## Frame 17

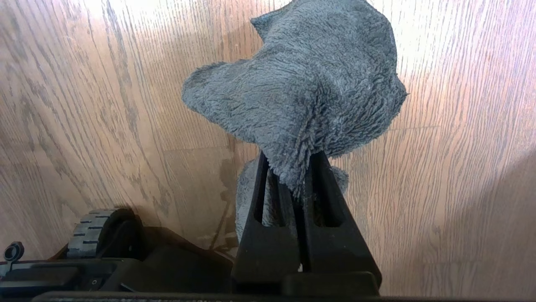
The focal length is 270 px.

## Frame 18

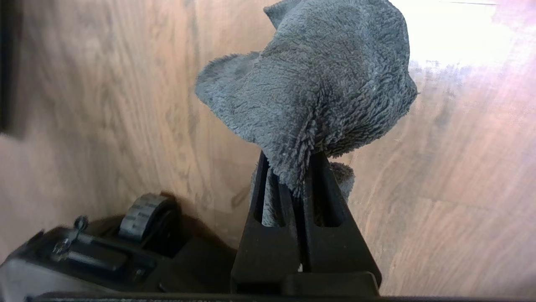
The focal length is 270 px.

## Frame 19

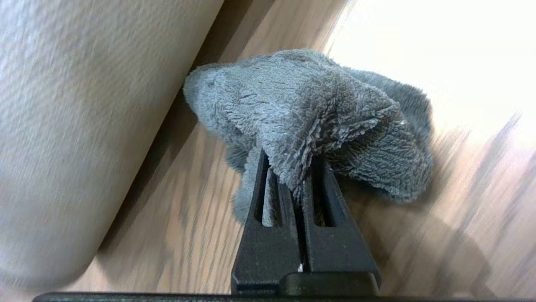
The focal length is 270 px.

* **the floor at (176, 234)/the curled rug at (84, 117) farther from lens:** floor
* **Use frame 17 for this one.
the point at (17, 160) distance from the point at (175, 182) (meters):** 0.314
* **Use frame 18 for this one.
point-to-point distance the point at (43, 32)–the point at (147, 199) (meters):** 0.371
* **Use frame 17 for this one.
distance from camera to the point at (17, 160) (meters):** 0.527
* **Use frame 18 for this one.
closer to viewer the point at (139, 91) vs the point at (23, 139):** point at (139, 91)
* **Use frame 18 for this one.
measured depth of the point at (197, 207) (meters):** 0.613
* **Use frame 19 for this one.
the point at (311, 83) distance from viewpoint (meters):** 0.107
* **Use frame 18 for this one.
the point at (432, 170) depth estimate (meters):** 0.448
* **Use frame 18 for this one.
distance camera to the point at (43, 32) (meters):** 0.505
